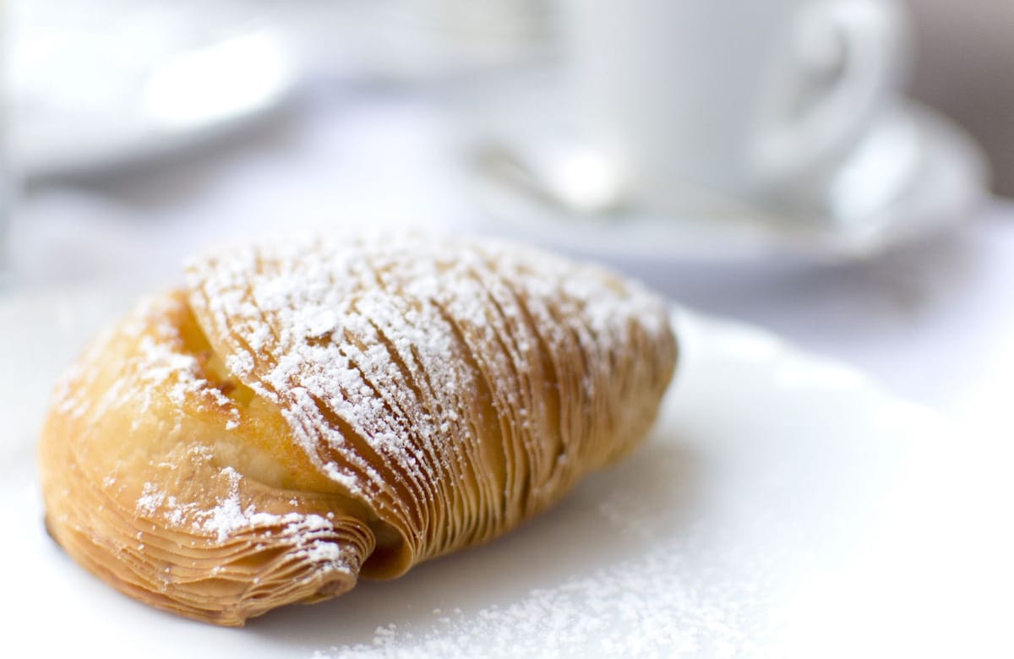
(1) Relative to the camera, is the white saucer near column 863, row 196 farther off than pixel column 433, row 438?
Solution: Yes.
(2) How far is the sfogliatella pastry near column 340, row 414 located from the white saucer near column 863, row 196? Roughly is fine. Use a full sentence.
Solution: The distance separating the sfogliatella pastry near column 340, row 414 and the white saucer near column 863, row 196 is roughly 238 mm.
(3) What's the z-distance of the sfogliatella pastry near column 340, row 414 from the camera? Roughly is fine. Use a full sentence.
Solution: From where the picture was taken, the sfogliatella pastry near column 340, row 414 is about 269 mm away.
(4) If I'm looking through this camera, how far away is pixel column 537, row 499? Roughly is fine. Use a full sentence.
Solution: From the viewpoint of this photo, pixel column 537, row 499 is 290 mm away.
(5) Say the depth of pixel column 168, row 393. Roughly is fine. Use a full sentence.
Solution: Pixel column 168, row 393 has a depth from the camera of 274 mm.
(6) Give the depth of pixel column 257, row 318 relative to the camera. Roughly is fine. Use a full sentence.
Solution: The depth at pixel column 257, row 318 is 277 mm.
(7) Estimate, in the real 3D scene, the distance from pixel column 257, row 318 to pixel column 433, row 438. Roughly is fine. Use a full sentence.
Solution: In the real scene, pixel column 257, row 318 and pixel column 433, row 438 are separated by 35 mm, point to point.
